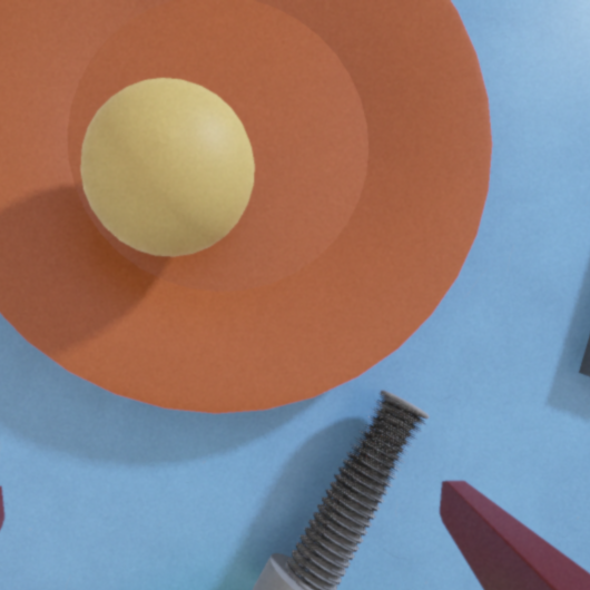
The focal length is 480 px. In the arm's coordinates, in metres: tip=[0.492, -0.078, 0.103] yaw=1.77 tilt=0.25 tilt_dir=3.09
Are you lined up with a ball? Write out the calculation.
Ball: pixel (167, 167)
Going straight down, the gripper lands at: (212, 432)
Gap right in the picture ≈ -0.014 m
Gap up in the picture ≈ 0.087 m
Picture right, in the arm's axes = (cos(yaw), sin(yaw)) = (cos(1.77), sin(1.77)) = (-0.198, 0.980)
Picture up, in the arm's axes = (-sin(yaw), cos(yaw)) = (-0.980, -0.198)
Move = gap right · picture right + gap up · picture up = -0.014 · (-0.198, 0.980) + 0.087 · (-0.980, -0.198) = (-0.082, -0.031) m
Goal = tip + move = (0.492, -0.078) + (-0.082, -0.031) = (0.410, -0.109) m
Length of the move = √((-0.082)² + (-0.031)²) = 0.088 m
Lined up (within 0.02 m)? 0.088 ≥ 0.02, so no
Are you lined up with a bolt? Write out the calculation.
Bolt: pixel (343, 510)
Going straight down, the gripper lands at: (212, 432)
Gap right in the picture ≈ 0.045 m
Gap up in the picture ≈ -0.023 m
Picture right, in the arm's axes = (cos(yaw), sin(yaw)) = (cos(1.77), sin(1.77)) = (-0.198, 0.980)
Picture up, in the arm's axes = (-sin(yaw), cos(yaw)) = (-0.980, -0.198)
Move = gap right · picture right + gap up · picture up = 0.045 · (-0.198, 0.980) + (-0.023) · (-0.980, -0.198) = (0.014, 0.049) m
Goal = tip + move = (0.492, -0.078) + (0.014, 0.049) = (0.506, -0.029) m
Length of the move = √(0.014² + 0.049²) = 0.051 m
Lined up (within 0.02 m)? 0.051 ≥ 0.02, so no
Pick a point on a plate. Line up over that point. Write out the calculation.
Plate: pixel (313, 226)
Going straight down, the gripper lands at: (212, 432)
Gap right in the picture ≈ 0.041 m
Gap up in the picture ≈ 0.082 m
Picture right, in the arm's axes = (cos(yaw), sin(yaw)) = (cos(1.77), sin(1.77)) = (-0.198, 0.980)
Picture up, in the arm's axes = (-sin(yaw), cos(yaw)) = (-0.980, -0.198)
Move = gap right · picture right + gap up · picture up = 0.041 · (-0.198, 0.980) + 0.082 · (-0.980, -0.198) = (-0.088, 0.024) m
Goal = tip + move = (0.492, -0.078) + (-0.088, 0.024) = (0.404, -0.054) m
Length of the move = √((-0.088)² + 0.024²) = 0.091 m
Already lined up (within 0.02 m)? 0.091 ≥ 0.02, so no
